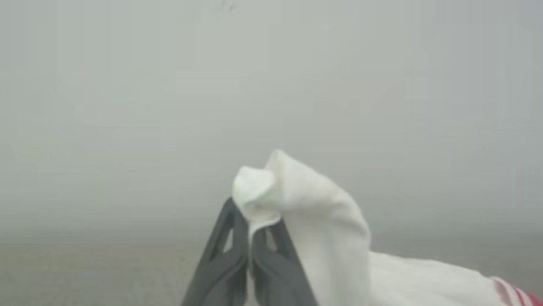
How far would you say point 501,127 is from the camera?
0.604 metres

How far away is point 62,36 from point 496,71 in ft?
2.096

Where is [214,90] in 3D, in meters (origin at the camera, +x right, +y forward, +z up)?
(-0.084, 0.525, 0.092)

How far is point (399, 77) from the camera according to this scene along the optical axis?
0.547 metres

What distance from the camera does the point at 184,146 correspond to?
554mm

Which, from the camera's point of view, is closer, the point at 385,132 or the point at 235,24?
the point at 235,24

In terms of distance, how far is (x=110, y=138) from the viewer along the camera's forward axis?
53.7cm

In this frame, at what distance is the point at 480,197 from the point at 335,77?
0.381 metres

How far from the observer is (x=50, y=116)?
51.4 centimetres

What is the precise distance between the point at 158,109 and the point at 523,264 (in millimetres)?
541

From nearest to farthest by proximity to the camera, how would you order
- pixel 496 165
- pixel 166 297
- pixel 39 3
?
1. pixel 166 297
2. pixel 39 3
3. pixel 496 165

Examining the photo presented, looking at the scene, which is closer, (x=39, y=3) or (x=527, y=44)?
(x=39, y=3)

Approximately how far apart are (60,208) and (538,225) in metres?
0.917

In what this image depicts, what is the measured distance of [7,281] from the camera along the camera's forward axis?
1.062 feet

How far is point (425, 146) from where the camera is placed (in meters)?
0.603

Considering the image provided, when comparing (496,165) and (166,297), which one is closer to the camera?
(166,297)

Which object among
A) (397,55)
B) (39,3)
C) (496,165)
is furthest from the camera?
(496,165)

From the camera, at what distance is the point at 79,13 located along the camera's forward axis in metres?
0.463

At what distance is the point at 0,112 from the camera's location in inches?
19.81

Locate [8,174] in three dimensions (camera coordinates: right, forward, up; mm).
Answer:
(-420, 545, -34)

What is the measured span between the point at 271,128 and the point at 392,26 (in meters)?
0.227

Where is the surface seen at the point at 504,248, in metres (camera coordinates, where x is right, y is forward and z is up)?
(0.320, 0.473, -0.130)

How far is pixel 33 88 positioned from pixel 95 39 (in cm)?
11.9
